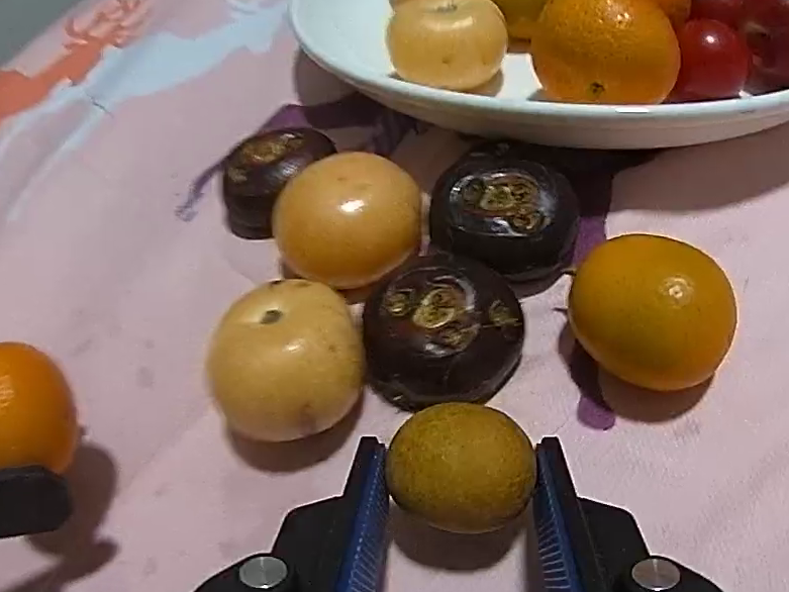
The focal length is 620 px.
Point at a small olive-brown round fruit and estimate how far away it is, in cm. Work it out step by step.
Location: (461, 468)
Edges: (460, 402), (460, 533)
Size in pixels = 533 - 402 = 131 px
Physical size ≈ 2.6 cm
Depth = focal length × physical size / size in pixels = 620 × 2.6 / 131 = 12.3 cm
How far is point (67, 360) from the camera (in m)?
0.177
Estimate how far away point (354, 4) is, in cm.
26.7
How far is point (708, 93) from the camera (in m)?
0.188
